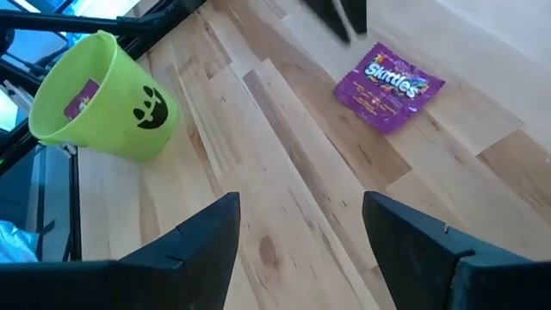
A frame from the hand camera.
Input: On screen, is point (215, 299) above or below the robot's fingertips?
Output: below
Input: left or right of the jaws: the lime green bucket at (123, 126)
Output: left
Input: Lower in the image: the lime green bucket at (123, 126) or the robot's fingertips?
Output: the robot's fingertips
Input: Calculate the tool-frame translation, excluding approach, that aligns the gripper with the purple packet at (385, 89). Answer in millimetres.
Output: right 92 millimetres and up 20 millimetres
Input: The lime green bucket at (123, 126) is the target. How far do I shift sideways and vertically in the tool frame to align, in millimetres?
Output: left 199 millimetres and down 27 millimetres
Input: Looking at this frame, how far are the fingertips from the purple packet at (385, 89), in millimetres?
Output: 208 millimetres
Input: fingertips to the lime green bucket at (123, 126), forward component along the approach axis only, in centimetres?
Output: 22.7 centimetres
